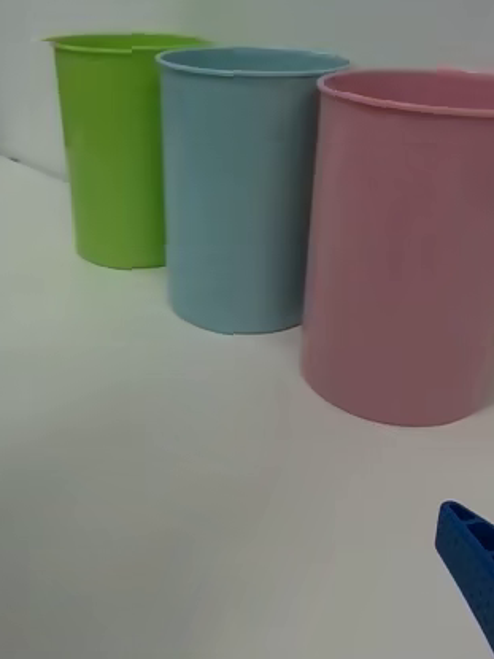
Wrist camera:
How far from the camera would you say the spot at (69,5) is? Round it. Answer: 32 inches.
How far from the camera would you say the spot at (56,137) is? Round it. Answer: 37 inches.
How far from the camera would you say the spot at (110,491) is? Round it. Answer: 15 inches.
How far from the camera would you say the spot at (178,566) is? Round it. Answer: 13 inches.
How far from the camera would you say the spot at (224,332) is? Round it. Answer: 22 inches.
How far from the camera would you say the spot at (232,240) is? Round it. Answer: 21 inches.
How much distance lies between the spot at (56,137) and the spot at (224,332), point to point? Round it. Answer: 21 inches.
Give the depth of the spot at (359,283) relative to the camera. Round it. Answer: 17 inches.
